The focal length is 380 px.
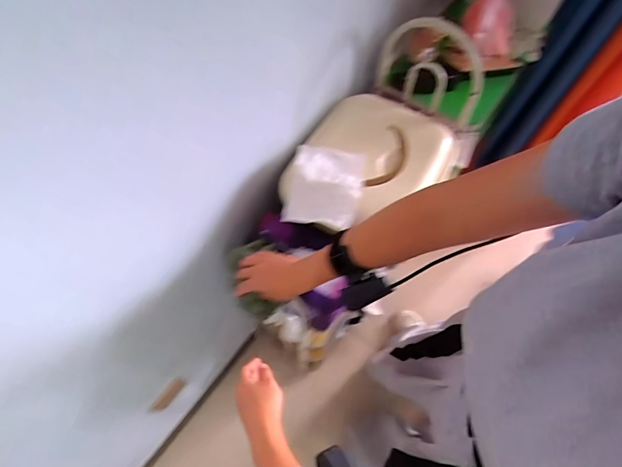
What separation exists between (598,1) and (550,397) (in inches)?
38.85

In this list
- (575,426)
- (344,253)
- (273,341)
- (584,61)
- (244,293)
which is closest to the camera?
(575,426)

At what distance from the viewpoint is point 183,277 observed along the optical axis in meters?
1.13

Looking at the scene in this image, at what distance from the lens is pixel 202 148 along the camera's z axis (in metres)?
1.01

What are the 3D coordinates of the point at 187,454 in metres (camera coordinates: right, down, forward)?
(-0.405, 0.725, 1.236)

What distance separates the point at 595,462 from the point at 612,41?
104.9 centimetres

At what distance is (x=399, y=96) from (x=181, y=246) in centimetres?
71.6

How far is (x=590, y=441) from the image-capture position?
19.0 cm

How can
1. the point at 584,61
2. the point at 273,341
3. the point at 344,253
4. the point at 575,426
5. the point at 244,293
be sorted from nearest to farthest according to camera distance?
1. the point at 575,426
2. the point at 344,253
3. the point at 244,293
4. the point at 584,61
5. the point at 273,341

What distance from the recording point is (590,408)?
0.645ft

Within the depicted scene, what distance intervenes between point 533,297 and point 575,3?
92.9cm

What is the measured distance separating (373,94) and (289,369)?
2.959ft

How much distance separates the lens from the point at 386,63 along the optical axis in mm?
791

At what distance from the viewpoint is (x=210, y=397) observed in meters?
1.25

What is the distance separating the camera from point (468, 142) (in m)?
0.89

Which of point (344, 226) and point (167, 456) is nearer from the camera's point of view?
point (344, 226)

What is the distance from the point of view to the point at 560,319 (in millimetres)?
221

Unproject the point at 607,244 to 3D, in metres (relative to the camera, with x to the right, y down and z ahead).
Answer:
(0.159, 0.006, 0.202)

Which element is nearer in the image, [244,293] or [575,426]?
[575,426]

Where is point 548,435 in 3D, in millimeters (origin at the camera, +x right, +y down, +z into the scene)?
(132, 113, 209)

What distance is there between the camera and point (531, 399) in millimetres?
229

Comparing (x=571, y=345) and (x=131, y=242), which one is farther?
(x=131, y=242)

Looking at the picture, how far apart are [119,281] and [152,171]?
328 mm
